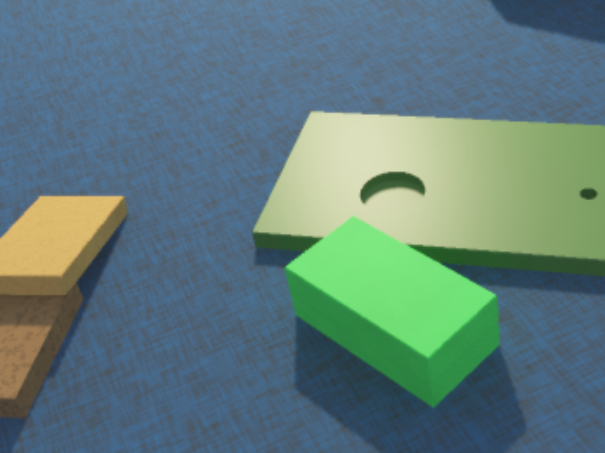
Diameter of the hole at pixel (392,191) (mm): 34
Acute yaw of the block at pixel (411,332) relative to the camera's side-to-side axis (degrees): 47
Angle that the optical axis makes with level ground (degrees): 40
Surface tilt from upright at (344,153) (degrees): 90
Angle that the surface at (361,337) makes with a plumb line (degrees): 0
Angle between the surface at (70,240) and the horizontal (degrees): 12
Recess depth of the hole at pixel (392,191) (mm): 6
